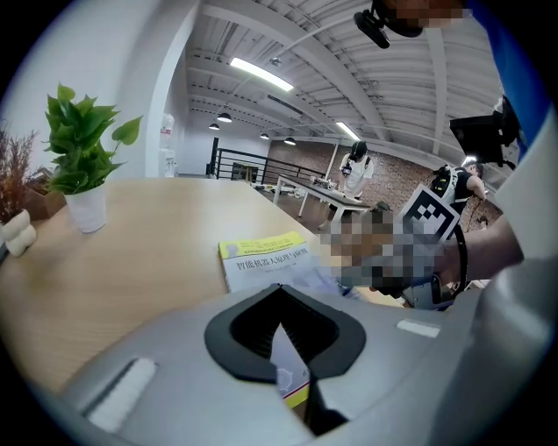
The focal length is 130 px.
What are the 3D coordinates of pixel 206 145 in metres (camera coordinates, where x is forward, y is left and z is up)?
(4.792, 3.143, 3.352)

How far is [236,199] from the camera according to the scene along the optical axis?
51.3 cm

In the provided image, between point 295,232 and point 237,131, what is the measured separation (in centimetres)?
657.7

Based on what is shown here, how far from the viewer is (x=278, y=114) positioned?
13.133 feet

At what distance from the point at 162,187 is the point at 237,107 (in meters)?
5.479

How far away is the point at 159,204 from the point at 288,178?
1.706 m

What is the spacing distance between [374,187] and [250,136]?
5613 mm

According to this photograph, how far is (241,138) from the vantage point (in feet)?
17.330

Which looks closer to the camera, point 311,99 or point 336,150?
point 311,99

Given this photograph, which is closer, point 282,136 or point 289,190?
point 289,190

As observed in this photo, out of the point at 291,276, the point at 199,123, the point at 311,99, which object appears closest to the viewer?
the point at 291,276

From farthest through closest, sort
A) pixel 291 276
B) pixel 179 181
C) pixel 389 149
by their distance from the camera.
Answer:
pixel 389 149 → pixel 179 181 → pixel 291 276

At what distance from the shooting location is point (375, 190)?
148.45 inches

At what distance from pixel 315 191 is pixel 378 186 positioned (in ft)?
12.244

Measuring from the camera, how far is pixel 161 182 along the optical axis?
1.578 feet

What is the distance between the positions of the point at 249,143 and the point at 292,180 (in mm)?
5168

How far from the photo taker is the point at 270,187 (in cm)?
379.3

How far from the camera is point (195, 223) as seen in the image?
0.297m

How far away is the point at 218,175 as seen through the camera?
323.3cm

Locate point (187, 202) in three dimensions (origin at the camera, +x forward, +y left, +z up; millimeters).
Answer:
(378, 300, 65)

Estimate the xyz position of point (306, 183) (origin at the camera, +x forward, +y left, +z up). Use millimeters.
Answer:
(1737, -379, 541)

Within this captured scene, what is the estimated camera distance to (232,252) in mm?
228
